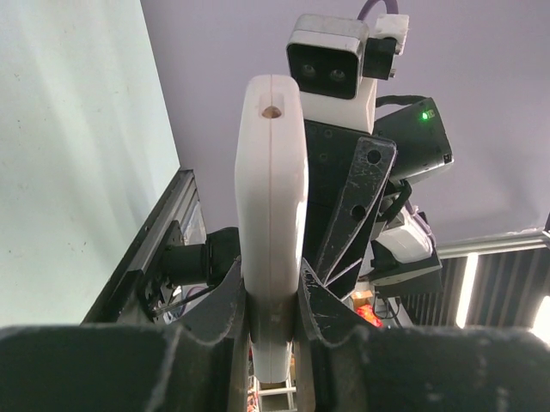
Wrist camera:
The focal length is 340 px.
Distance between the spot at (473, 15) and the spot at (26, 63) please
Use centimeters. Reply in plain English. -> The vector from the spot at (473, 15) to the spot at (26, 63) has a length of 72 cm.
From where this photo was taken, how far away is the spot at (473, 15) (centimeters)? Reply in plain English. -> The spot at (473, 15) has a depth from the camera of 63 cm.
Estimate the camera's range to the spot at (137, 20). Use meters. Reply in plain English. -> The camera is separated from the spot at (137, 20) by 0.53 m.
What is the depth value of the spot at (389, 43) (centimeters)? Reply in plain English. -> Looking through the camera, the spot at (389, 43) is about 18 cm away.
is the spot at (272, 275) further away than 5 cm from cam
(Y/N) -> Y
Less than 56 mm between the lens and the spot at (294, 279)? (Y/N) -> N
